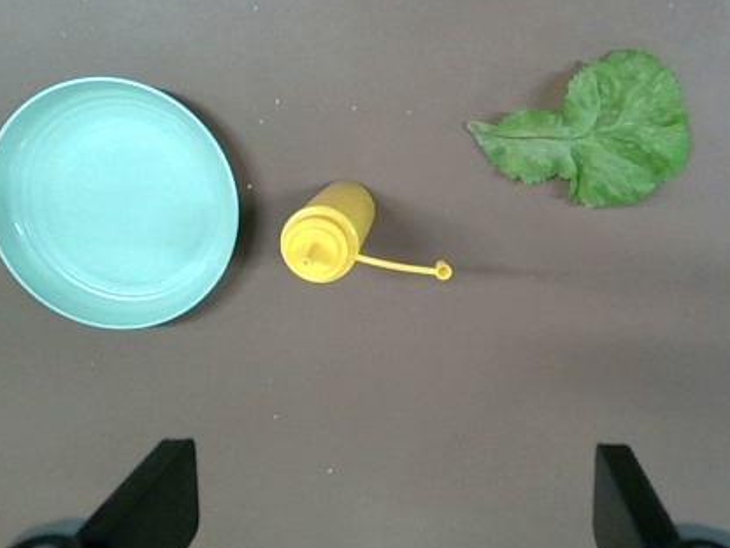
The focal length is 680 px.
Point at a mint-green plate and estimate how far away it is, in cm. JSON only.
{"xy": [109, 190], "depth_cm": 54.0}
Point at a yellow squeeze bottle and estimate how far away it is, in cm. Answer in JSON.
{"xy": [327, 230], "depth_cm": 40.2}
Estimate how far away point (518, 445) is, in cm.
58.2
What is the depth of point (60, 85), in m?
0.507
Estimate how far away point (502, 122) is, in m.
0.525
